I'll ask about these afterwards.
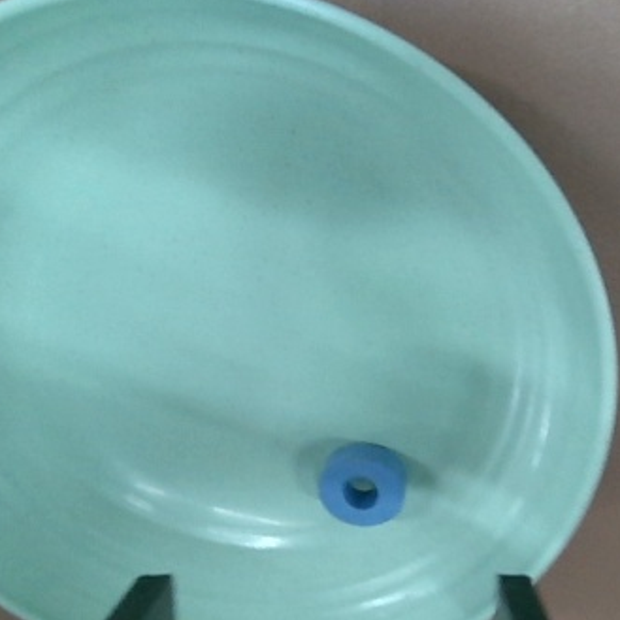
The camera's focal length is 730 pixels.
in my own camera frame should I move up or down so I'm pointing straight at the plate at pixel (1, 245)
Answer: Up.
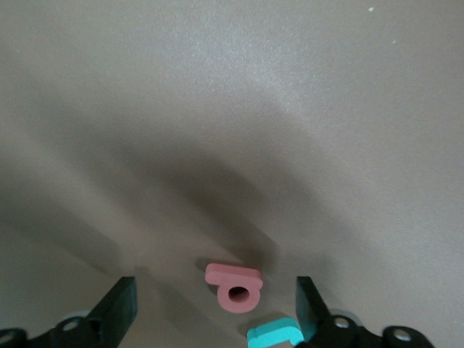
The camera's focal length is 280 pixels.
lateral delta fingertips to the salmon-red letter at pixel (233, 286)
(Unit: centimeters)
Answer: 1.0 centimetres right.
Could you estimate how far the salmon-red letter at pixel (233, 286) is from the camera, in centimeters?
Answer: 15.6 centimetres.
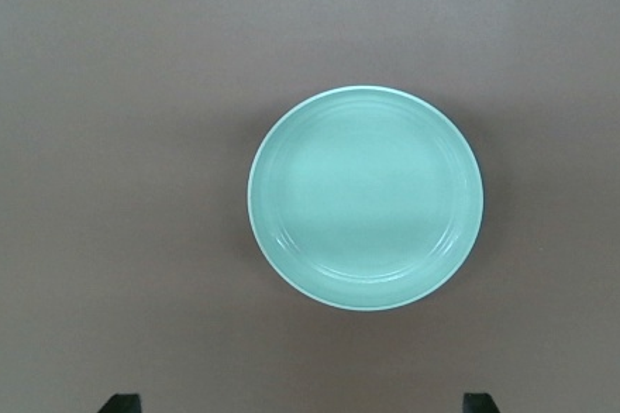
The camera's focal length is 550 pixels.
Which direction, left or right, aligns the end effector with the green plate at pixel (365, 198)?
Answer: Right.
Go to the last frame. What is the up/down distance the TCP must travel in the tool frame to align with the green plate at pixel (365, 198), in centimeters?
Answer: 3.6 centimetres up.
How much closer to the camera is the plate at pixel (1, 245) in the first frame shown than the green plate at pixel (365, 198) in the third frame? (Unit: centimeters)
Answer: 29.0 centimetres.
